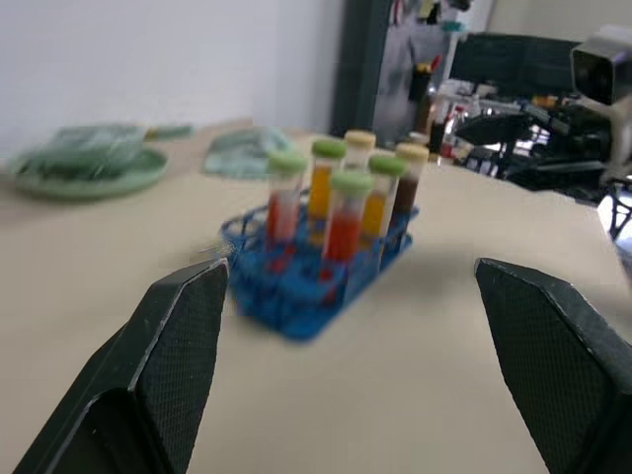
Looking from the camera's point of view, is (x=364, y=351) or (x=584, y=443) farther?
(x=364, y=351)

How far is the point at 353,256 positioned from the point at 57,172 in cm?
39.8

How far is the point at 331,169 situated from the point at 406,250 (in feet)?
0.458

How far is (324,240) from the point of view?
1.165 feet

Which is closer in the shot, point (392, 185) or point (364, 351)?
point (364, 351)

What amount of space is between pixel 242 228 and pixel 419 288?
18.1 cm

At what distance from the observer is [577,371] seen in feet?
0.211

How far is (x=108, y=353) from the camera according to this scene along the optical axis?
0.203 feet

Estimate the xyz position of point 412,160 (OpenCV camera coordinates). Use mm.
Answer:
(96, -80, 396)

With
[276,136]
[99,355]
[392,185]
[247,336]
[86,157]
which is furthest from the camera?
[276,136]

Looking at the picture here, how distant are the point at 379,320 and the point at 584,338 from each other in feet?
0.898

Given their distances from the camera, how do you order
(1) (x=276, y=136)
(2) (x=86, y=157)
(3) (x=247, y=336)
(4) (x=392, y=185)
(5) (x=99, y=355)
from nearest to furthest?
1. (5) (x=99, y=355)
2. (3) (x=247, y=336)
3. (4) (x=392, y=185)
4. (2) (x=86, y=157)
5. (1) (x=276, y=136)

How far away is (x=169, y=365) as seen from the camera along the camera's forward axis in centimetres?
6.6

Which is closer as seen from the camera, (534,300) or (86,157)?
(534,300)

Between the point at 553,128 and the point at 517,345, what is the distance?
1.031 ft

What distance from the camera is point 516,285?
82 mm

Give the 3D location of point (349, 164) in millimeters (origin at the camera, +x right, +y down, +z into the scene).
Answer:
(35, -84, 440)

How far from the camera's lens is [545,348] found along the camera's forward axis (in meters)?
0.072

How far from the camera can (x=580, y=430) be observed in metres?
0.064

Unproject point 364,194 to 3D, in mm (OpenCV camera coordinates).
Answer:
(36, -34, 298)

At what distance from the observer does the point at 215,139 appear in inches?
27.30

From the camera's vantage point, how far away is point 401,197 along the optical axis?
42.1 cm

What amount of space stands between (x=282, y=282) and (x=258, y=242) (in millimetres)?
72
